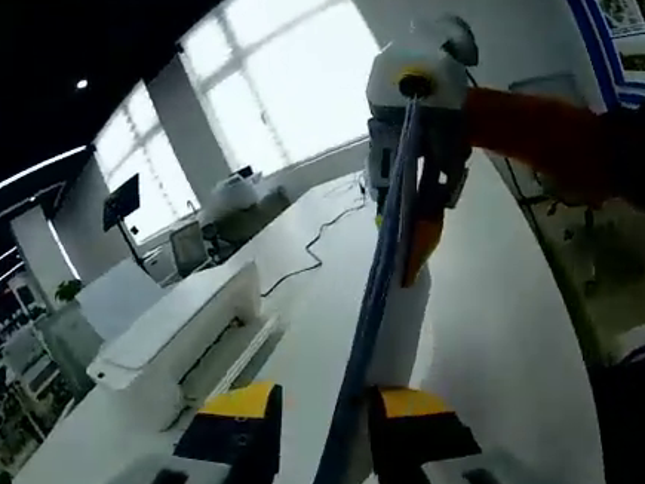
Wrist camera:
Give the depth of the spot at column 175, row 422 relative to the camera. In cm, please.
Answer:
47.5
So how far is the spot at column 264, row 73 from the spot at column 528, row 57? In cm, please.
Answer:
216.4
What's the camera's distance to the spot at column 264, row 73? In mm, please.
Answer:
2421
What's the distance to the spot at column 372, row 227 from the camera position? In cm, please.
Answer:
97.5
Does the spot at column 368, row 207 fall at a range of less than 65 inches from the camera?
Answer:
Yes
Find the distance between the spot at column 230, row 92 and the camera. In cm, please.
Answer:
261.7
